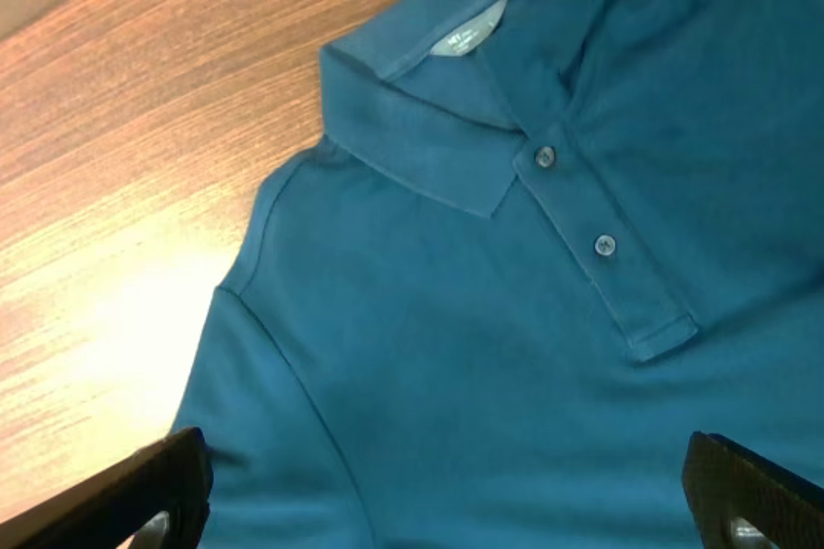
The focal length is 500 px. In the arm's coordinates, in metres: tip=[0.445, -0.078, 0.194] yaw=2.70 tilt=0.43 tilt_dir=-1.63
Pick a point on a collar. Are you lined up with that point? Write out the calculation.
Collar: pixel (417, 145)
Spot straight below the gripper: (516, 322)
Offset right in the picture ≈ -0.061 m
Offset up in the picture ≈ 0.105 m
Picture right, in the arm's axes = (cos(yaw), sin(yaw)) = (cos(2.70), sin(2.70)) = (-0.904, 0.427)
Picture up, in the arm's axes = (-sin(yaw), cos(yaw)) = (-0.427, -0.904)
Move = offset right * picture right + offset up * picture up = -0.061 * (-0.904, 0.427) + 0.105 * (-0.427, -0.904) = (0.010, -0.121) m
New position = tip + move = (0.445, -0.078) + (0.010, -0.121) = (0.455, -0.199) m
Distance to move = sqrt(0.010^2 + (-0.121)^2) = 0.121 m
Lined up (within 0.02 m)? 0.121 >= 0.02, so no
